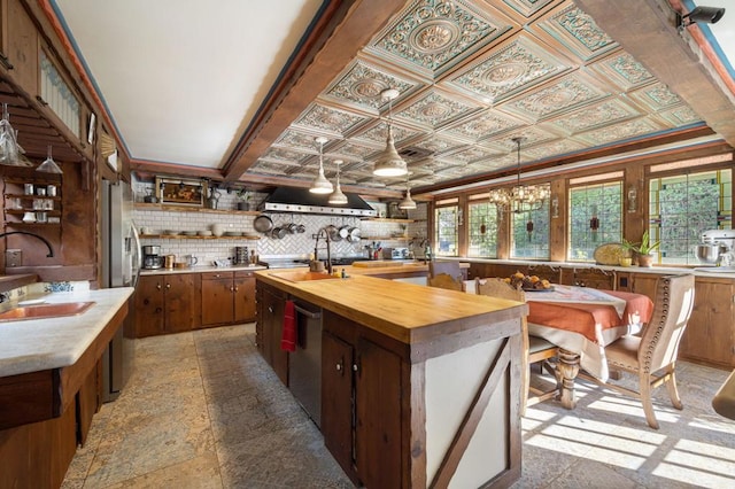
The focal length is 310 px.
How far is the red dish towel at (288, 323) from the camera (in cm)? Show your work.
Edges: (289, 300), (289, 352)
Real span ≈ 39.7 cm
Span in pixels = 352 - 300 = 52 px
Depth = focal length × real span / span in pixels = 310 × 39.7 / 52 = 236.7 cm
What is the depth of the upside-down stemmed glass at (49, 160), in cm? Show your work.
Edges: (50, 145), (50, 173)
Real span ≈ 17.3 cm
Span in pixels = 173 - 145 = 28 px
Depth = focal length × real span / span in pixels = 310 × 17.3 / 28 = 191.5 cm
